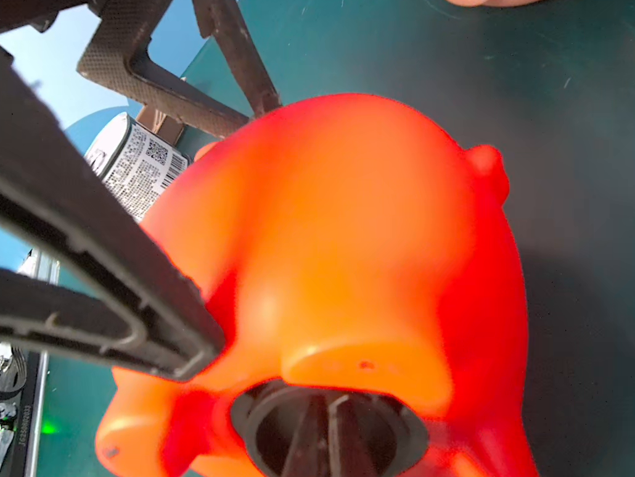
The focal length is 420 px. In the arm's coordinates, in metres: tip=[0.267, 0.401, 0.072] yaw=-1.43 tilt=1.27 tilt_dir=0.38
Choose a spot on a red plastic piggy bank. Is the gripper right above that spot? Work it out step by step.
Red plastic piggy bank: at (336, 230)
Spot straight below the gripper: (319, 427)
Error right in the image ≈ 0.025 m
Error up in the image ≈ 0.025 m
Image right, in the arm's axes = (cos(yaw), sin(yaw)) = (cos(-1.43), sin(-1.43)) = (0.140, -0.990)
Image up, in the arm's axes = (-sin(yaw), cos(yaw)) = (0.990, 0.140)
Move = error right · image right + error up · image up = 0.025 · (0.140, -0.990) + 0.025 · (0.990, 0.140) = (0.028, -0.021) m
New position = tip + move = (0.267, 0.401) + (0.028, -0.021) = (0.295, 0.380) m
Distance to move = √(0.028² + (-0.021)²) = 0.035 m
Lined up (within 0.02 m)? 0.035 ≥ 0.02, so no
